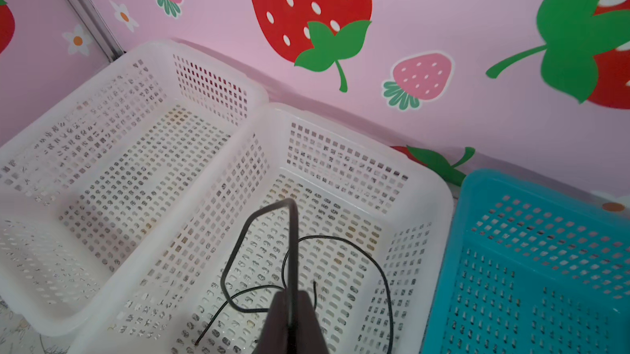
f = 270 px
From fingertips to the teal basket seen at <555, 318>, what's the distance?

16.2 inches.

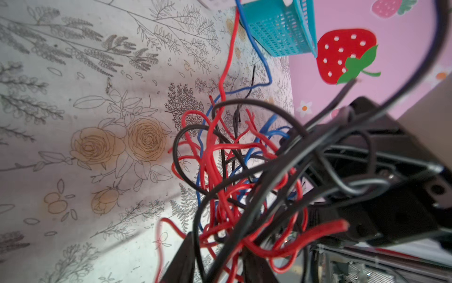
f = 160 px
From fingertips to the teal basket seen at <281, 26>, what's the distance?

13.8 inches.

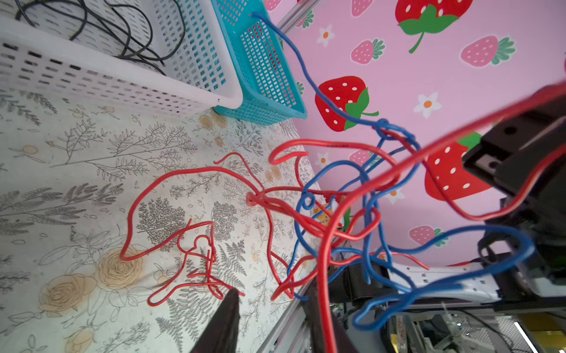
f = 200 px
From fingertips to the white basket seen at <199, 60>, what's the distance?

13.5 inches.

